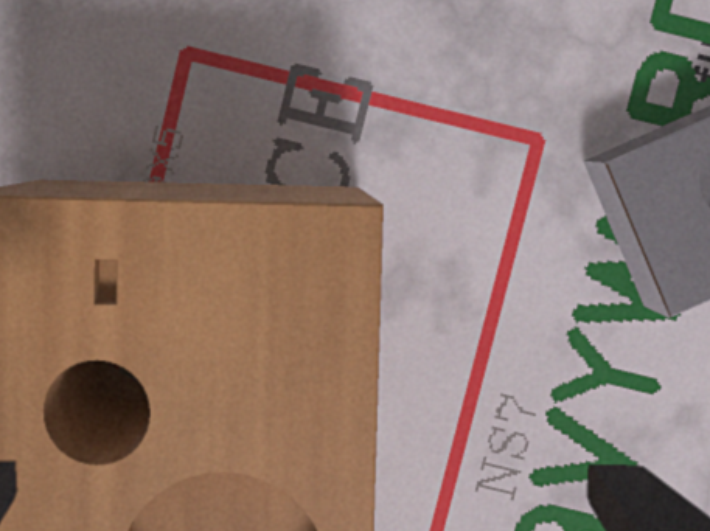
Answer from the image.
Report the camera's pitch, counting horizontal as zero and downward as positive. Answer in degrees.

About 81 deg.

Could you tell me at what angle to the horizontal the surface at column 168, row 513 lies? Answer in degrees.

About 0 deg.

